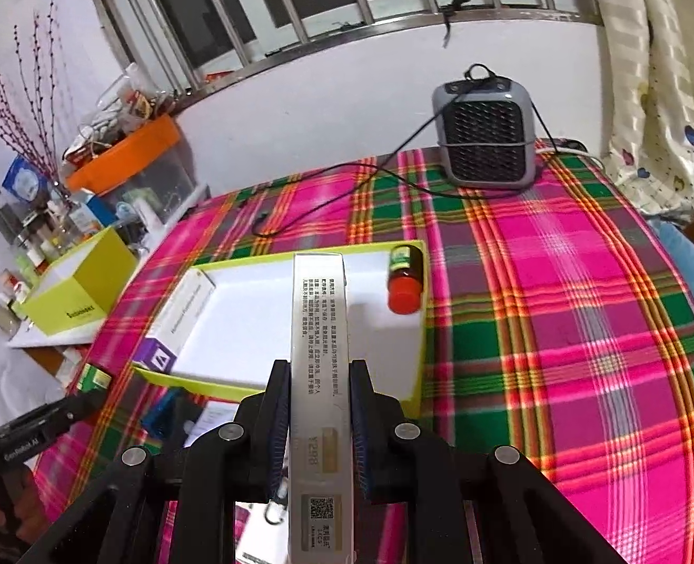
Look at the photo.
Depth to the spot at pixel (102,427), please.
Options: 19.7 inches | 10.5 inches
10.5 inches
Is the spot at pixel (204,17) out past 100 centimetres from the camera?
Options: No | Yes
No
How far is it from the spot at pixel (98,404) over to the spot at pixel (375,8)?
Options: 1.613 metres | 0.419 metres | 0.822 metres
0.822 metres
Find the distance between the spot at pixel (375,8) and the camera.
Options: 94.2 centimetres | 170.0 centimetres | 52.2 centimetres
52.2 centimetres
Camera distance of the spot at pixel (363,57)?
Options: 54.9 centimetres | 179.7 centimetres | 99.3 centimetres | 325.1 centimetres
54.9 centimetres
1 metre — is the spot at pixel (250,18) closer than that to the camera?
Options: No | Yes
Yes
